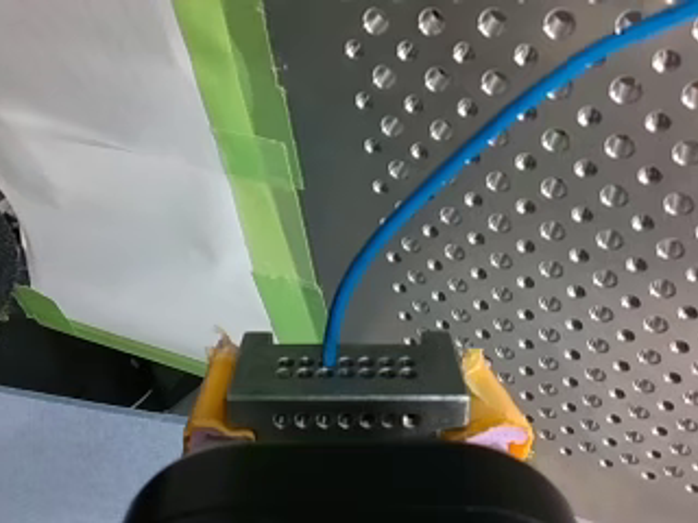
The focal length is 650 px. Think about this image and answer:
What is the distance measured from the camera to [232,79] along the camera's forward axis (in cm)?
27.1

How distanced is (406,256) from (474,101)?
89mm

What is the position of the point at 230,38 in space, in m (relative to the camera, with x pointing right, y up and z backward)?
(-0.046, 0.087, -0.257)

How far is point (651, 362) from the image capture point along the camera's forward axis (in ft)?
0.907

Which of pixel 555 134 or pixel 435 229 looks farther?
pixel 435 229

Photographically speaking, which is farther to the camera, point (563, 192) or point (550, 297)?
point (550, 297)

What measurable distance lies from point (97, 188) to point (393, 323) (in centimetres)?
20.0

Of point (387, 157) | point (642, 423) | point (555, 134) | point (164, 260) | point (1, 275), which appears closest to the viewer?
point (555, 134)

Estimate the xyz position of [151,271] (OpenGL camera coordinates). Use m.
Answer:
(-0.129, -0.006, -0.427)

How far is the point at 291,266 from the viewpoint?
345mm

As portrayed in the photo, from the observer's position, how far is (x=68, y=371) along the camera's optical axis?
34.45 inches

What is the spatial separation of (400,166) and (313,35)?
6.1 centimetres

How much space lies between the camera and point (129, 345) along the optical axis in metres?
0.536

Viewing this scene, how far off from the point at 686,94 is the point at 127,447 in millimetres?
474

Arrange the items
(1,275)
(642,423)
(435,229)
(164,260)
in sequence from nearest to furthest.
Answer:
(435,229), (642,423), (164,260), (1,275)

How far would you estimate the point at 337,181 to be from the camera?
28.5 cm

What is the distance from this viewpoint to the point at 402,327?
0.338 m

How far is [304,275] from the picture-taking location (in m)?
0.345

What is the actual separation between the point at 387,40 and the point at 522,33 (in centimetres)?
4.6

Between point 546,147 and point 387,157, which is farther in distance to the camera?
point 387,157

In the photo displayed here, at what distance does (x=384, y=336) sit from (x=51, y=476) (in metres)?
0.406

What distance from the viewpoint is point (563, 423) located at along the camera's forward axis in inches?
13.02

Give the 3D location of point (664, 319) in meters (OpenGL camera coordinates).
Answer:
(0.122, -0.022, -0.257)
